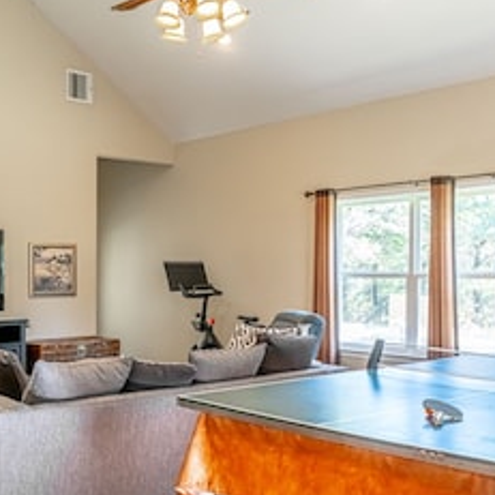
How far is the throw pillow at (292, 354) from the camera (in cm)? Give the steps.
Edge pixels: (263, 354), (316, 354)
Actual span ~ 32.4 cm
Span in pixels = 316 - 263 = 53 px
Focal length ~ 720 px
Distance from the camera = focal length * actual span / span in pixels = 720 * 32.4 / 53 = 440.2 cm
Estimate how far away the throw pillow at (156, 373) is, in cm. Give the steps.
Edge pixels: (128, 375), (195, 375)
Actual span ~ 35.3 cm
Span in pixels = 195 - 128 = 67 px
Distance from the camera = focal length * actual span / span in pixels = 720 * 35.3 / 67 = 379.3 cm
